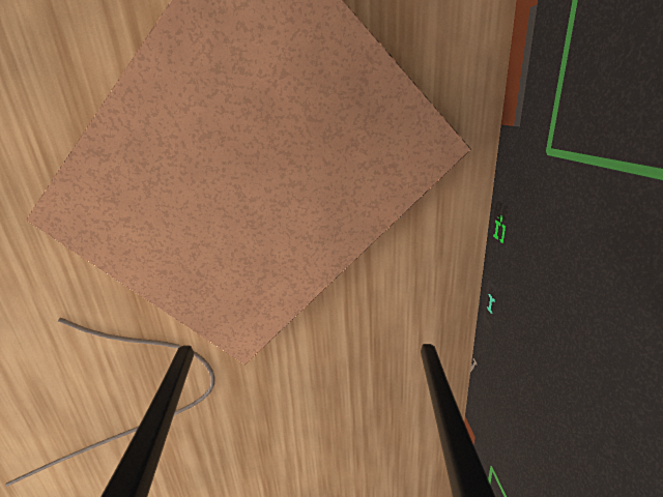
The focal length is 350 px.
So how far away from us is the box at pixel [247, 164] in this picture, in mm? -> 213mm
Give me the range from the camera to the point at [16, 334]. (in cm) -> 27.8cm
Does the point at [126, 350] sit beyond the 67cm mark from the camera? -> no
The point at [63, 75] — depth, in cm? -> 20.9cm
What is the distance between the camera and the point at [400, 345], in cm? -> 29.7cm
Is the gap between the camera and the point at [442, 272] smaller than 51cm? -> yes
